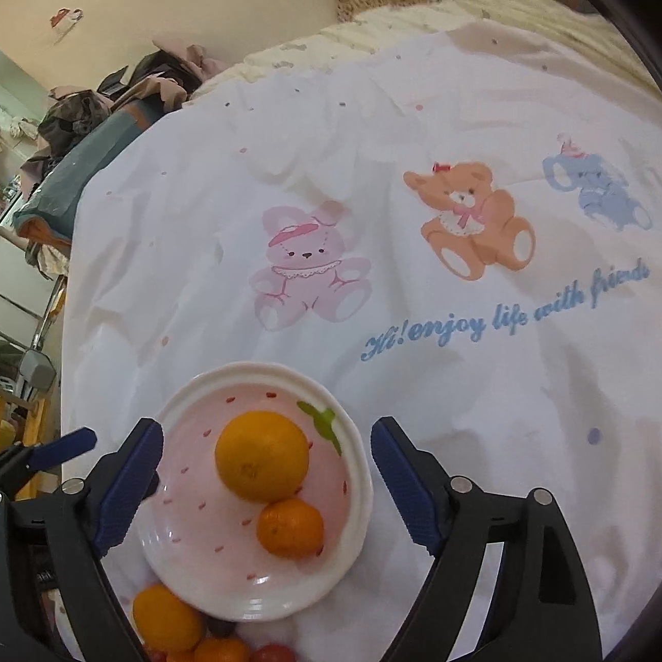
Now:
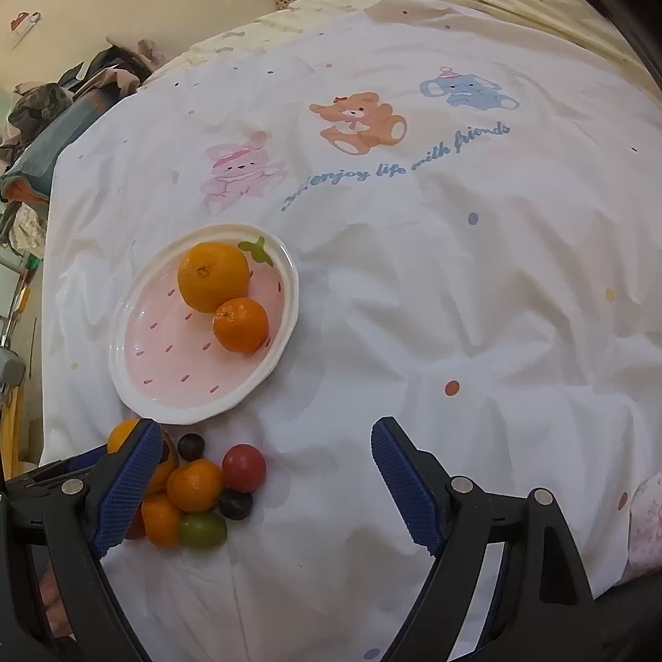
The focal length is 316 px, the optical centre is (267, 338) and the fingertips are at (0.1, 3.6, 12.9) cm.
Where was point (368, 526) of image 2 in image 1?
out of view
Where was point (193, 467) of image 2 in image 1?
[223, 647]
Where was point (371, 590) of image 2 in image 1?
out of view
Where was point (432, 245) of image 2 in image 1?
[543, 469]
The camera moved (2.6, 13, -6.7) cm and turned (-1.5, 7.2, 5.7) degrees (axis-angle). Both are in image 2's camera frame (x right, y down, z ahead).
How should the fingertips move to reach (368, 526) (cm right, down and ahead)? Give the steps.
Match in image 1: out of view, so can't triangulate
Estimated depth ~ 14.2 cm
Right of the camera ~ 5.5 cm
Down from the camera ~ 10.1 cm
From the fingertips = (right, down, depth) - fingertips = (5.5, 10.1, 14.2) - (0.1, 3.6, 12.9) = (5.4, 6.5, 1.3) cm
Between the fingers? no
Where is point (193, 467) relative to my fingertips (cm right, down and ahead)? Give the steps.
Match in image 1: (223, 647)
Lens distortion: too large to triangulate
Estimated depth ~ 20.6 cm
Right of the camera ~ -5.2 cm
Down from the camera ~ 9.1 cm
From the fingertips = (right, down, depth) - fingertips = (-5.2, 9.1, 20.6) - (0.1, 3.6, 12.9) = (-5.3, 5.5, 7.7) cm
Between the fingers? no
